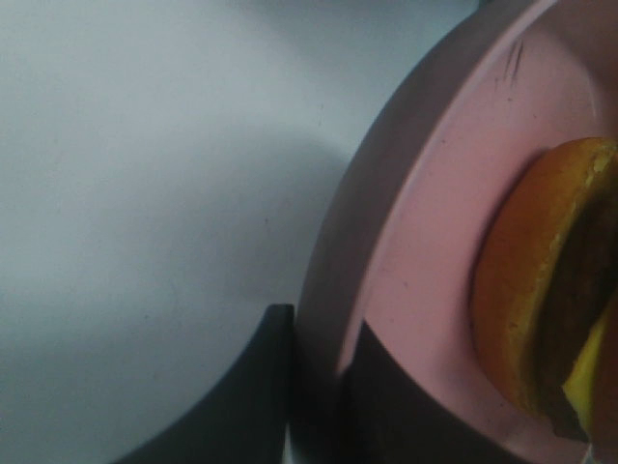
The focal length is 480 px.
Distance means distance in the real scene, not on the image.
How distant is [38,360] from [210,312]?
0.082 meters

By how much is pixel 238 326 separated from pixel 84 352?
0.083m

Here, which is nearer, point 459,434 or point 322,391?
point 459,434

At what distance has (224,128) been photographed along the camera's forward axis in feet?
0.823

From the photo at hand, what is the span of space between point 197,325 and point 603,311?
0.623ft

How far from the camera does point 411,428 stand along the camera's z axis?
67mm

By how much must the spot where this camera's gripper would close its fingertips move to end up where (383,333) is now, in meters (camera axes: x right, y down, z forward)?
(0.020, 0.001, 0.007)

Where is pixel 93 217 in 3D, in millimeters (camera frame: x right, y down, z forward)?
(-94, 2, 212)

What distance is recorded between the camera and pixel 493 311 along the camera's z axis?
0.144m

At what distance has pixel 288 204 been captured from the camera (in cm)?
28.6

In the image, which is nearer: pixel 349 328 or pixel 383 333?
pixel 349 328

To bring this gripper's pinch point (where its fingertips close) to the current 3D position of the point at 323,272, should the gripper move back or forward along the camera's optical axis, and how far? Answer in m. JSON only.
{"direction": "back", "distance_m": 0.030}

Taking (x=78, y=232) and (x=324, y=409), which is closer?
(x=324, y=409)

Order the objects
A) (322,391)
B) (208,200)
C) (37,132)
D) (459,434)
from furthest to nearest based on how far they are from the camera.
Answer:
1. (208,200)
2. (37,132)
3. (322,391)
4. (459,434)

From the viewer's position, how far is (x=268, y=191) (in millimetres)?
275

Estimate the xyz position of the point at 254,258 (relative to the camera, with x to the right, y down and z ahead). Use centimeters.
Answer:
(-3.1, 2.6, 27.5)

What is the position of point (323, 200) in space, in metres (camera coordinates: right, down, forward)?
(0.009, -0.008, 0.305)

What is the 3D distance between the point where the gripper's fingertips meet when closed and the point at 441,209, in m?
0.051

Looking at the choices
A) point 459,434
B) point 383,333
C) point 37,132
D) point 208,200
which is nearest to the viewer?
point 459,434

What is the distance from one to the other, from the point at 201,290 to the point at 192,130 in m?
0.083

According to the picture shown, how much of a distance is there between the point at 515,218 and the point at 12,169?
18.4 cm

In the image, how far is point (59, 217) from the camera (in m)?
0.203

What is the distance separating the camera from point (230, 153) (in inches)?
10.03

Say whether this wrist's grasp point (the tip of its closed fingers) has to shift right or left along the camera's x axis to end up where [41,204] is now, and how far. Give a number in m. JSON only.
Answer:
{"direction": "left", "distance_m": 0.109}

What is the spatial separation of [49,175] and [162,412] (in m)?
0.131

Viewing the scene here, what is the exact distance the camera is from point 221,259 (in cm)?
26.0

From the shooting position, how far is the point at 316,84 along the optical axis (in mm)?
289
